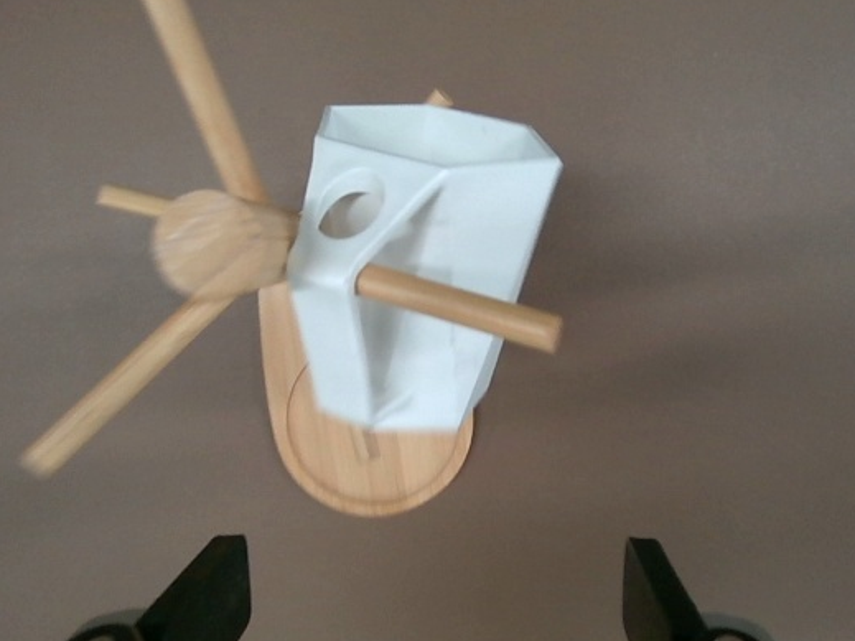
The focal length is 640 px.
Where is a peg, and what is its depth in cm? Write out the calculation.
Location: (455, 304)
Opposite edges: (358, 276), (560, 336)
Span in the image = √((560 − 358)² + (336 − 276)²) = 211 px
True span ≈ 5.5 cm
Depth = focal length × true span ÷ span in the image = 640 × 5.5 ÷ 211 = 16.7 cm
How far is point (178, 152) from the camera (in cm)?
41.6
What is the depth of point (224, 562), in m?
0.136
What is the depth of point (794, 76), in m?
0.440
